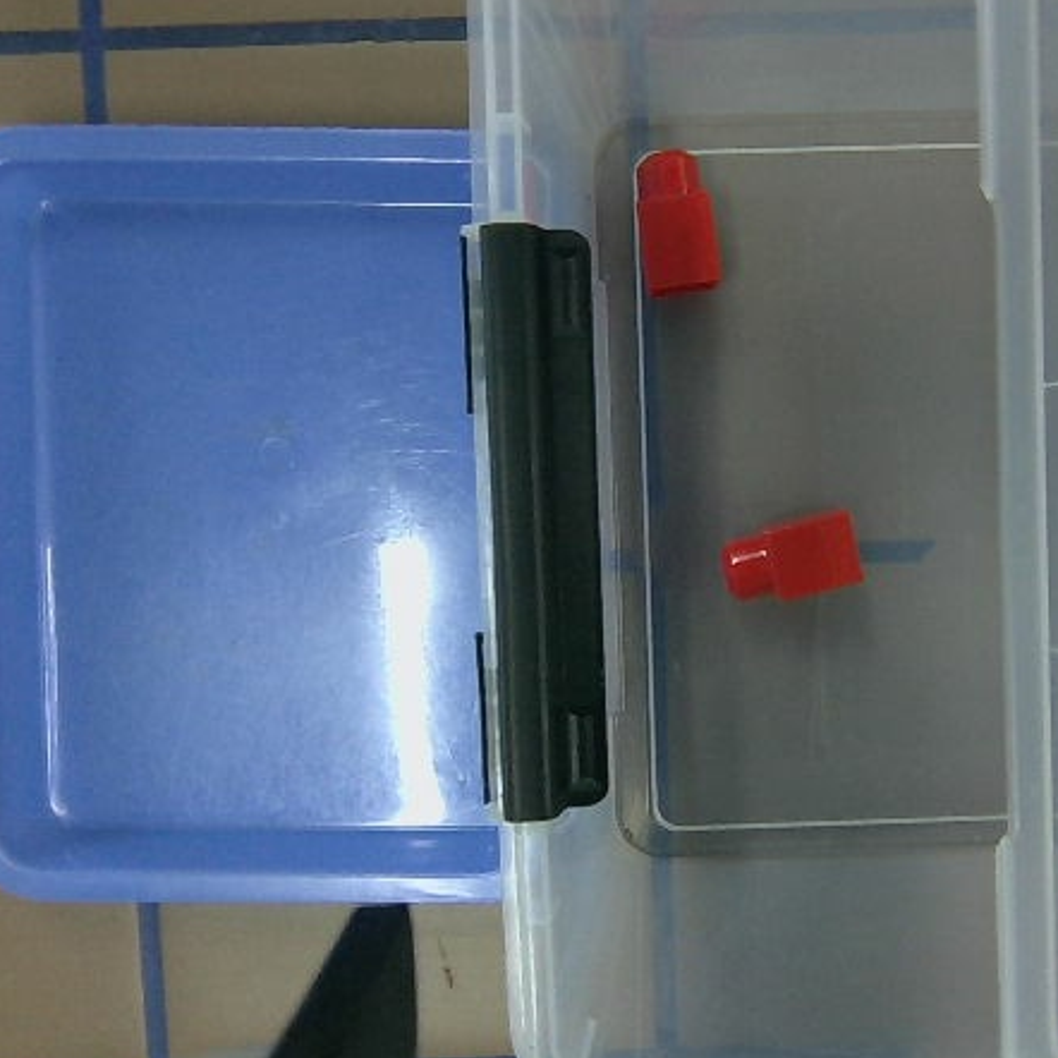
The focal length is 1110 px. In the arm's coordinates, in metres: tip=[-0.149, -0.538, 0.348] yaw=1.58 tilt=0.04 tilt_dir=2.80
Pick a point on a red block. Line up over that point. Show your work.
Red block: at (793, 554)
Spot straight below the gripper: (691, 589)
Error right in the image ≈ 0.042 m
Error up in the image ≈ 0.020 m
Image right, in the arm's axes = (cos(yaw), sin(yaw)) = (cos(1.58), sin(1.58)) = (-0.009, 1.000)
Image up, in the arm's axes = (-sin(yaw), cos(yaw)) = (-1.000, -0.009)
Move = error right × image right + error up × image up = 0.042 × (-0.009, 1.000) + 0.020 × (-1.000, -0.009) = (-0.020, 0.042) m
Goal = tip + move = (-0.149, -0.538) + (-0.020, 0.042) = (-0.169, -0.496) m
Length of the move = √((-0.020)² + 0.042²) = 0.047 m
Lined up before the move (within 0.02 m)? 0.047 ≥ 0.02, so no
